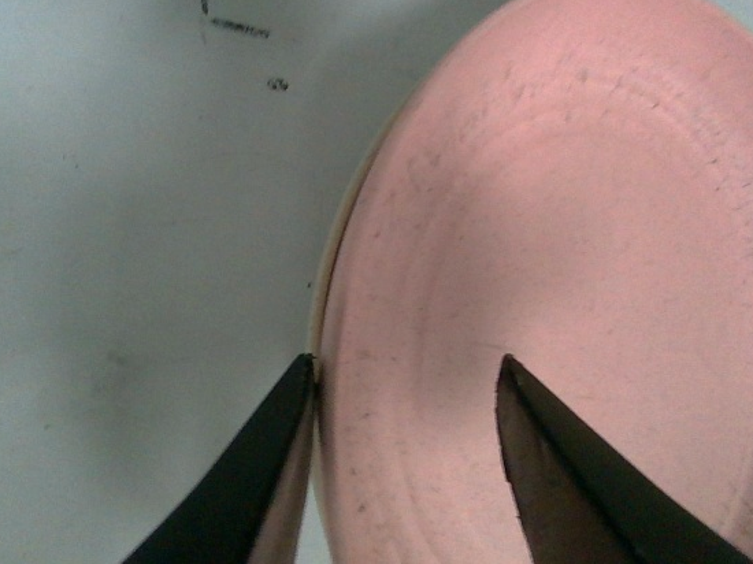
How far to the side of the end effector does the pink plate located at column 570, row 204 lie? Reply in plain English. The sideways correction needed to align the end effector with the pink plate is 6.0 centimetres right.
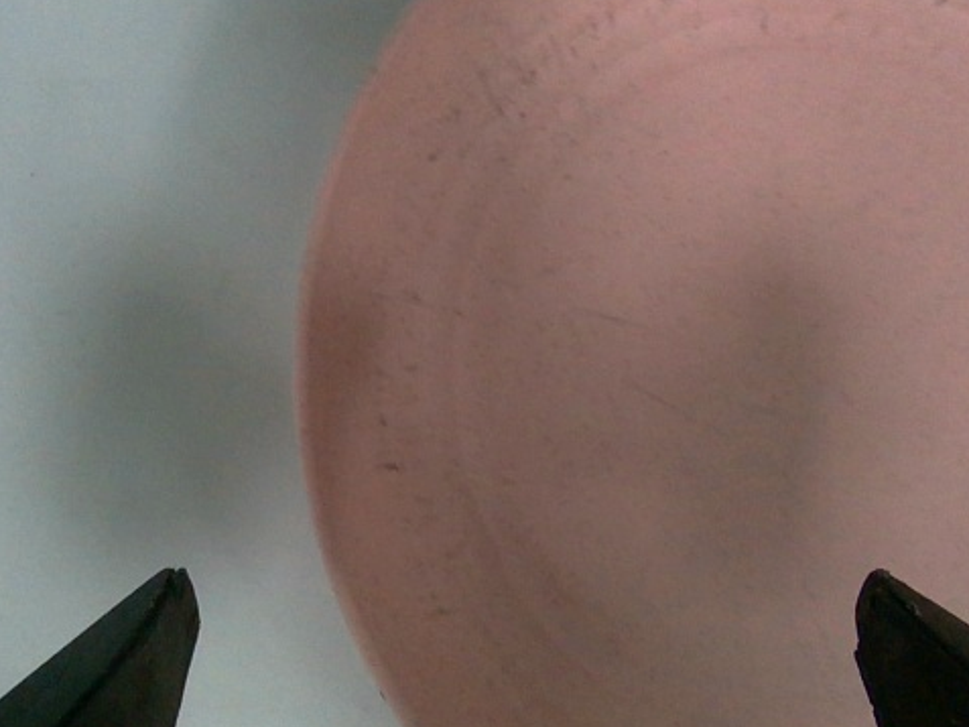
How far to the side of the end effector does the pink plate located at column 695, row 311 lie? Reply in plain English. The sideways correction needed to align the end effector with the pink plate is 4.7 centimetres right.
